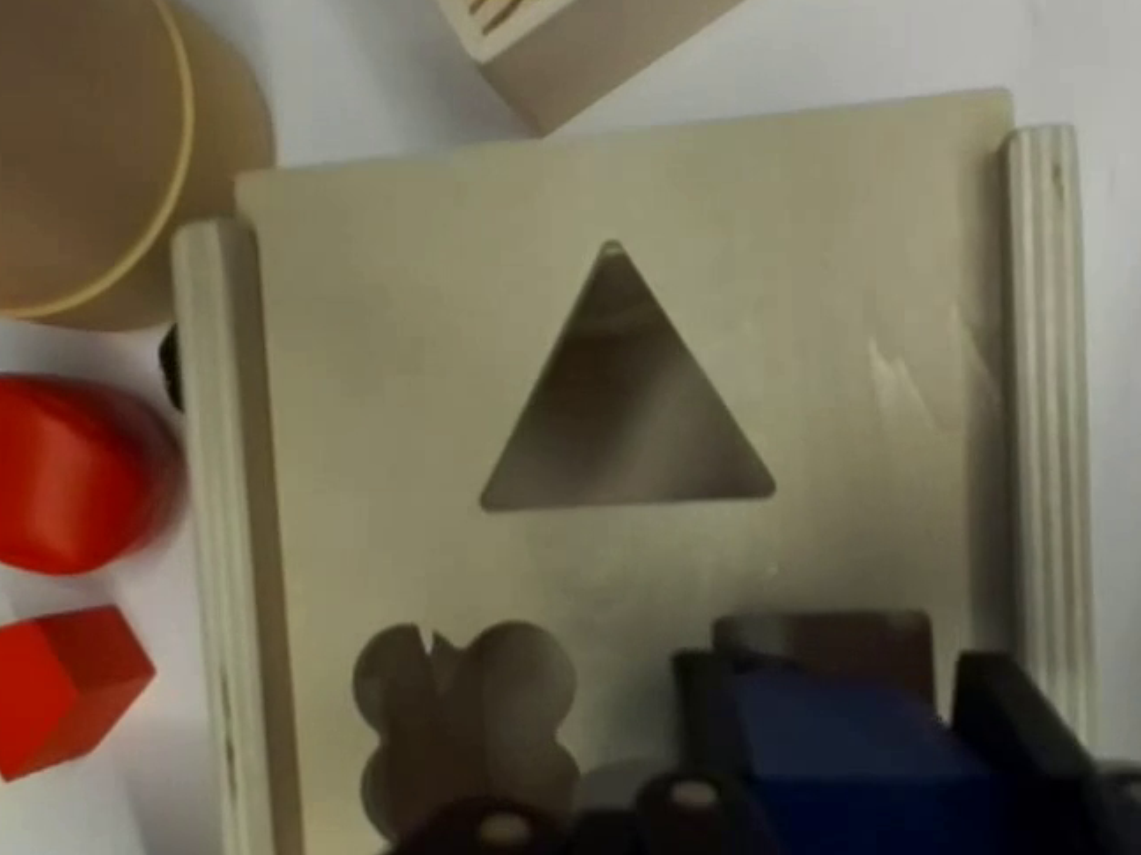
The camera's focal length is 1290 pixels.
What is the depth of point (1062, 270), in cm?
18.9
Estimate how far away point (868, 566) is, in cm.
20.4
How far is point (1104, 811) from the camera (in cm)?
12.4
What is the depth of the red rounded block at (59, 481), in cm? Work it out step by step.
True size ≈ 5.0 cm
Endpoints: (48, 574), (73, 380)
Apparent size = sqrt((73 - 48)^2 + (574 - 380)^2) = 196 px
Distance = focal length * true size / apparent size = 1290 * 5.0 / 196 = 32.9 cm
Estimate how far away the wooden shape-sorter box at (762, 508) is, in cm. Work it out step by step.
True size ≈ 13.9 cm
Endpoints: (203, 570), (1085, 473)
Apparent size = sqrt((1085 - 203)^2 + (570 - 473)^2) = 887 px
Distance = focal length * true size / apparent size = 1290 * 13.9 / 887 = 20.2 cm
